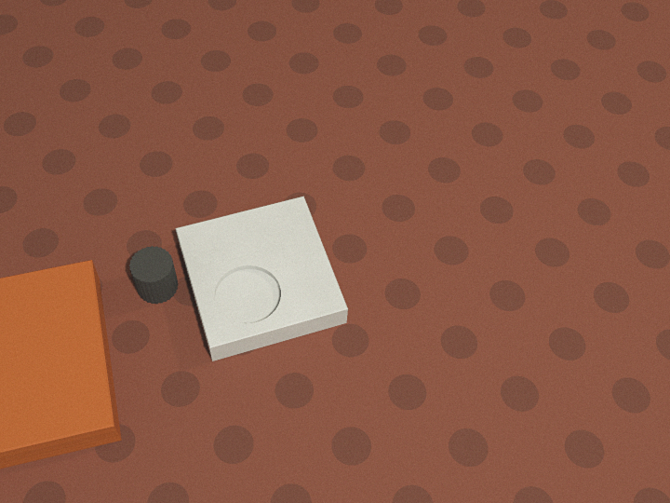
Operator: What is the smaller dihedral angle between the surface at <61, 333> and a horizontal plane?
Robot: 0 deg
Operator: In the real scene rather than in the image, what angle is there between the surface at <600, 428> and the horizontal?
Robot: 0 deg
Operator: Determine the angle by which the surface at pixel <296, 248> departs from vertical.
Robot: 90 deg
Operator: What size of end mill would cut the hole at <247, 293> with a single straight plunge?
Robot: 1.4 inches
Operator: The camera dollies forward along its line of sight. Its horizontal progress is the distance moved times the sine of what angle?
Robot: 33 deg
